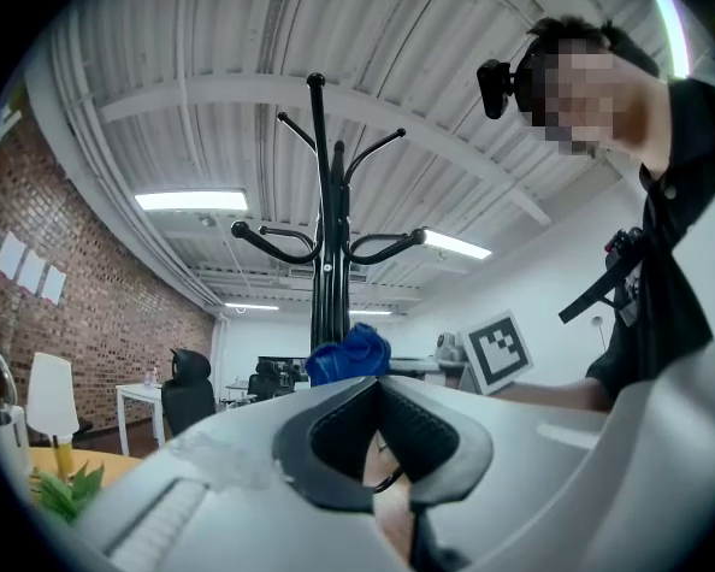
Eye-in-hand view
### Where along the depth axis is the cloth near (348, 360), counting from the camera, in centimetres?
18.5cm, roughly.

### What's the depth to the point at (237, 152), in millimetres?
1350mm, roughly.

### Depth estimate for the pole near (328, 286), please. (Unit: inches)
Approximately 9.0in.

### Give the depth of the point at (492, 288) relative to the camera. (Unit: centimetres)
Close to 271.6cm.

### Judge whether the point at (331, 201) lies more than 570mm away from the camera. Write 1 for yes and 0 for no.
0

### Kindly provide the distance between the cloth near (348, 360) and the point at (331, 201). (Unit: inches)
Around 8.3in, point to point.

